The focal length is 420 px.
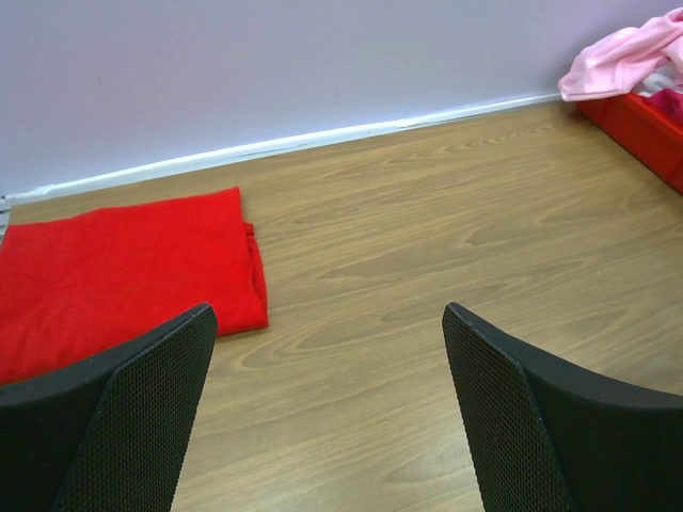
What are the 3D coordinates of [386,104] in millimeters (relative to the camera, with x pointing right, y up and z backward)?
(67, 246, -653)

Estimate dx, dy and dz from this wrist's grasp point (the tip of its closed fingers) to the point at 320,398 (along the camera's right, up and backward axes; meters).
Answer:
(-0.016, -0.112, -0.249)

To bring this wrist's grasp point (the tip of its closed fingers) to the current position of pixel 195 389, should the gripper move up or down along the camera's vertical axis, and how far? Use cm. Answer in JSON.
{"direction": "down", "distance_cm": 2.1}

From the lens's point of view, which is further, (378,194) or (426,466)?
(378,194)

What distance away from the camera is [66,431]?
0.233 ft

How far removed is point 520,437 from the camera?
0.086 metres

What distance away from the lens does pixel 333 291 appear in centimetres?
47.3

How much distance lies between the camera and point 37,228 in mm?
491

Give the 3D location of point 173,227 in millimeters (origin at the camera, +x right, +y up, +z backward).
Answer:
(-203, 40, -495)

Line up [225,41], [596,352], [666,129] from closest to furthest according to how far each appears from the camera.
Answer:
[596,352] → [225,41] → [666,129]

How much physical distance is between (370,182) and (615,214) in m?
0.329

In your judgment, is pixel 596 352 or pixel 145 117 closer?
pixel 596 352

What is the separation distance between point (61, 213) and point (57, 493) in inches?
22.90

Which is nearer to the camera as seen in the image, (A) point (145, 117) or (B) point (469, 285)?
(B) point (469, 285)

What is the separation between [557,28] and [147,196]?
66.0 cm

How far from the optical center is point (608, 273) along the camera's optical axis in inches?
19.36

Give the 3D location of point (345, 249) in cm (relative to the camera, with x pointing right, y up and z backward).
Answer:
(0.1, 1.5, -51.0)

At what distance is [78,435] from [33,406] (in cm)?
1.4

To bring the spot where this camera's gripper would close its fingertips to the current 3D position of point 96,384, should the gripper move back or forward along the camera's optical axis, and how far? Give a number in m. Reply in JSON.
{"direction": "back", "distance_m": 0.069}

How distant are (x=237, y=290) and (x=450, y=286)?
0.238 meters

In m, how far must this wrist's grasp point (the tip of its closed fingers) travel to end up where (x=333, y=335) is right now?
0.296

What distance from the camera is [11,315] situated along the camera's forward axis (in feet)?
1.338

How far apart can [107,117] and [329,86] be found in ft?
0.990

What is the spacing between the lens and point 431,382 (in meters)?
0.410

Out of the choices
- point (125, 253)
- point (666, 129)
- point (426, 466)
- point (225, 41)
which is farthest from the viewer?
point (666, 129)

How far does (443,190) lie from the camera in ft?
1.887

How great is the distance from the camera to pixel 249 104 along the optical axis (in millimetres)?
586
